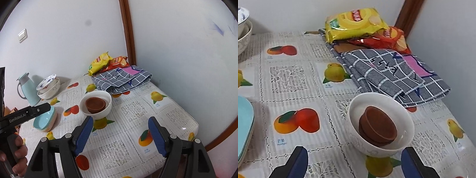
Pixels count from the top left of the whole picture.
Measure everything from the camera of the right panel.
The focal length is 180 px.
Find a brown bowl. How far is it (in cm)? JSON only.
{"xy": [377, 126], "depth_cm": 29.5}
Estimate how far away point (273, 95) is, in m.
0.334
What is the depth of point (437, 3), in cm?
55.0
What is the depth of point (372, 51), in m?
0.464
